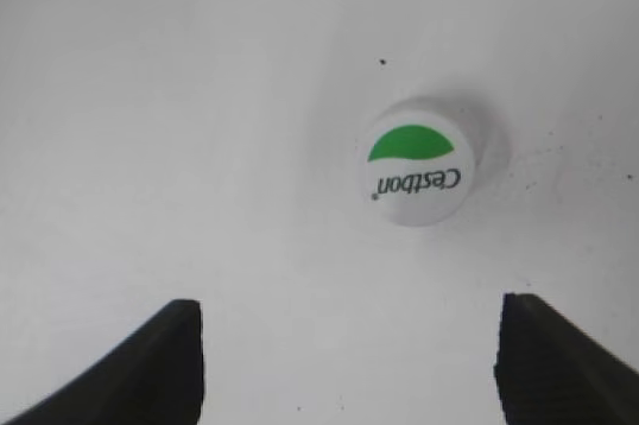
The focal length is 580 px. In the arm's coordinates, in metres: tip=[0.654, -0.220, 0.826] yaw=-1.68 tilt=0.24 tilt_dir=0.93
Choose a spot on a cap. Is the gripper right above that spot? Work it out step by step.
Cap: pixel (417, 164)
Spot straight below the gripper: (383, 259)
Gap right in the image ≈ 0.009 m
Gap up in the image ≈ 0.029 m
Image right, in the arm's axes = (cos(yaw), sin(yaw)) = (cos(-1.68), sin(-1.68)) = (-0.109, -0.994)
Image up, in the arm's axes = (-sin(yaw), cos(yaw)) = (0.994, -0.109)
Move = gap right × image right + gap up × image up = 0.009 × (-0.109, -0.994) + 0.029 × (0.994, -0.109) = (0.028, -0.012) m
New position = tip + move = (0.654, -0.220) + (0.028, -0.012) = (0.682, -0.232) m
Distance to move = √(0.028² + (-0.012)²) = 0.030 m
Lined up (within 0.02 m)? 0.030 ≥ 0.02, so no
